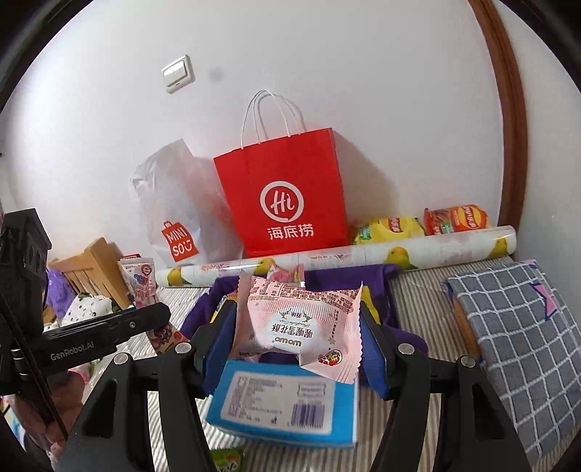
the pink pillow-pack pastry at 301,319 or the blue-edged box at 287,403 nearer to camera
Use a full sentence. Of the pink pillow-pack pastry at 301,319 and the blue-edged box at 287,403, the one in front from the camera's view is the pink pillow-pack pastry.
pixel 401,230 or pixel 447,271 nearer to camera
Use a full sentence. Of pixel 401,230 and pixel 447,271, the one in front from the camera's view is pixel 447,271.
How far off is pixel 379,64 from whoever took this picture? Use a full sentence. The depth of pixel 379,64 is 32.5cm.
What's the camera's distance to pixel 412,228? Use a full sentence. Looking through the camera, pixel 412,228 is about 44.1cm away.
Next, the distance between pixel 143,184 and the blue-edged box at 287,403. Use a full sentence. Between pixel 143,184 and the blue-edged box at 287,403, the distance is 47.5cm.
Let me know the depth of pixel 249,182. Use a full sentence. The depth at pixel 249,182 is 40.8cm.
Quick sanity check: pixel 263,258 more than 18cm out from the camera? Yes
